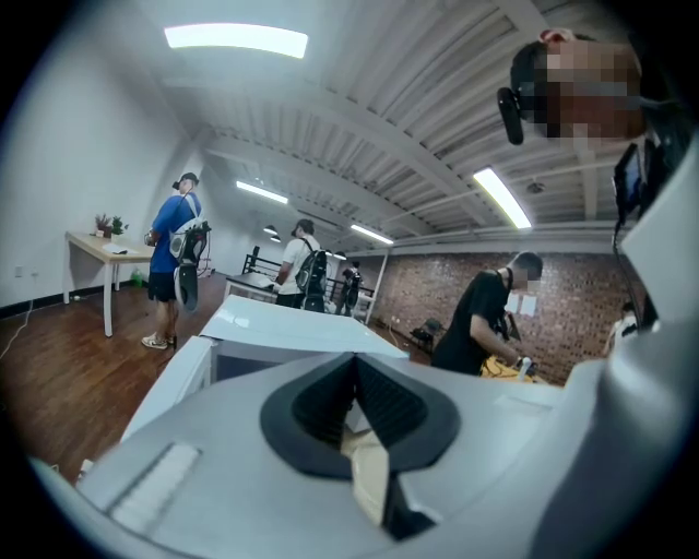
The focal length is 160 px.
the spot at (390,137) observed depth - 1.4 m
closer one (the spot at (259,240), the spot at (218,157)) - The spot at (218,157)
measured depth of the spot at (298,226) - 1.6 m
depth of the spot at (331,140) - 1.9 m
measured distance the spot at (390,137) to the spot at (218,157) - 3.5 m
